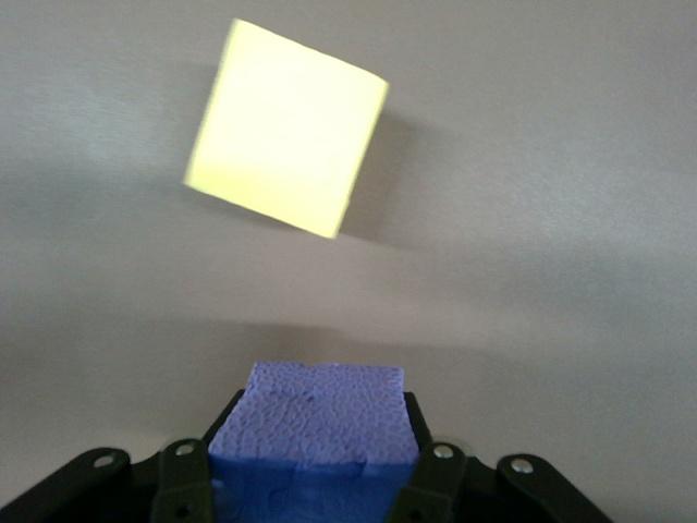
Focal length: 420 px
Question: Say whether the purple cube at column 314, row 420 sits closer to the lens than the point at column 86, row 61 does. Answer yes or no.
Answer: Yes.

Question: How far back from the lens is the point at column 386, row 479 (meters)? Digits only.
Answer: 0.109

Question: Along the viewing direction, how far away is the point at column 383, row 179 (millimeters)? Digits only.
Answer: 215

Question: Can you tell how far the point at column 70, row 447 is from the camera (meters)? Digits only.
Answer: 0.235

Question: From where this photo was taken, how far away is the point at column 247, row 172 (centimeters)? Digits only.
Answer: 15.6

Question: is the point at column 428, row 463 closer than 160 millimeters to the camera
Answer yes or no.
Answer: Yes.

